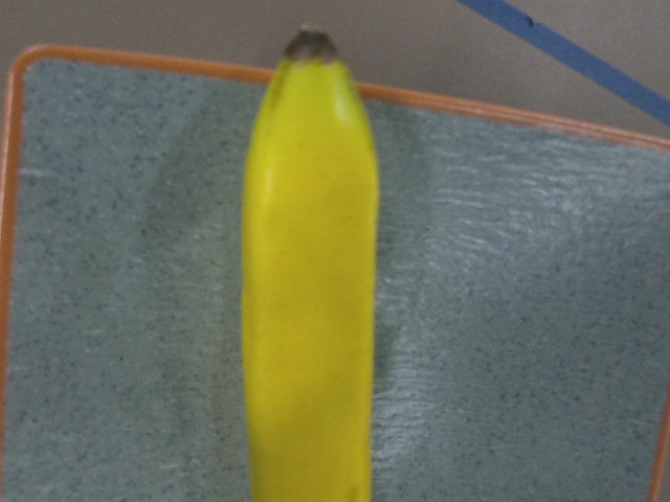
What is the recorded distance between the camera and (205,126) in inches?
5.01

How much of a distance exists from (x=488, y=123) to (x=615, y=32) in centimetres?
12.3

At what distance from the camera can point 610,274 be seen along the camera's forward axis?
16.5cm

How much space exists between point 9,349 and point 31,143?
0.171 feet

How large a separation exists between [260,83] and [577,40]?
15.9 centimetres

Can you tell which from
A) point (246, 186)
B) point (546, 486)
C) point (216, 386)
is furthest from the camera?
point (546, 486)

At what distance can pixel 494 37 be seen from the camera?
0.20m

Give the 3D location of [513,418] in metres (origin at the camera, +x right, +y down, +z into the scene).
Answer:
(0.062, 0.058, 0.169)

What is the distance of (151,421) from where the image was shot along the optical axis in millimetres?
139

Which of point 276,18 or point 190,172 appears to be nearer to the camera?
point 190,172

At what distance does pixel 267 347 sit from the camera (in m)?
0.12

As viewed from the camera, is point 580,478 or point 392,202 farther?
point 580,478

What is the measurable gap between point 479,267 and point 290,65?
0.290 feet

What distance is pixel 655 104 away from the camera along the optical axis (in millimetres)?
224

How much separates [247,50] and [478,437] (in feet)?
0.54

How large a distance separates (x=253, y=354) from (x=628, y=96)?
206 mm

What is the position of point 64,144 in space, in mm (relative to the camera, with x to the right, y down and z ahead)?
(-65, -26, 116)

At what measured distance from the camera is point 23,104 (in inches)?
4.38

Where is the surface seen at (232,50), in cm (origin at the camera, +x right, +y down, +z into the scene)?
(-3.8, -7.6, 18.1)

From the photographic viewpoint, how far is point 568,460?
172mm

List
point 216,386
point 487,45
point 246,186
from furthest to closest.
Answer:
point 487,45 → point 216,386 → point 246,186

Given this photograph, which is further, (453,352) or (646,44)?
(646,44)

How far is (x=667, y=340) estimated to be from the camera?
170 millimetres
